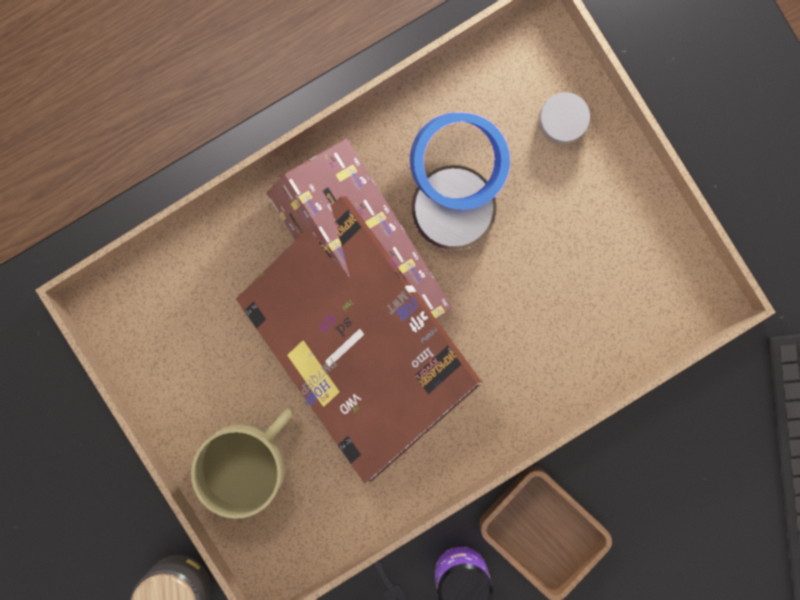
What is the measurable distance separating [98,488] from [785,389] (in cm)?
69.9

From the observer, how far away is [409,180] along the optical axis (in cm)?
202.5

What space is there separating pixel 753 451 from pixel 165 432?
595 mm

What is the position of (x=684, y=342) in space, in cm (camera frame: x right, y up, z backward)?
(28.7, -4.3, -202.6)

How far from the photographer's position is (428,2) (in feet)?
9.17

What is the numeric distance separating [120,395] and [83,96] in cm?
87.7

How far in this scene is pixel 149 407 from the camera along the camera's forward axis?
6.646 ft

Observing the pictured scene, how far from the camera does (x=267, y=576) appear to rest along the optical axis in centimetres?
202.6

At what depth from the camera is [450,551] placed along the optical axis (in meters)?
2.00

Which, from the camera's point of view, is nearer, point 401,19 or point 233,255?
point 233,255

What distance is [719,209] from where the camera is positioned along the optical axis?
6.655 feet

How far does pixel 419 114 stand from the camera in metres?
2.02

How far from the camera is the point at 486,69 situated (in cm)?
202.5

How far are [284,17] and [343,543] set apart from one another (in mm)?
1005

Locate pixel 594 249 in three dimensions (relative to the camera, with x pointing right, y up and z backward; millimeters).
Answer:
(196, 51, -2025)

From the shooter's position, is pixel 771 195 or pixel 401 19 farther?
pixel 401 19

